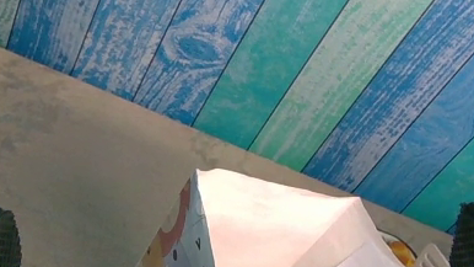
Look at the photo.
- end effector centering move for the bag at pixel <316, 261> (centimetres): 5.5 to the right, then 19.0 down
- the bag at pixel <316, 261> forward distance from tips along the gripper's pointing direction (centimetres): 15.6
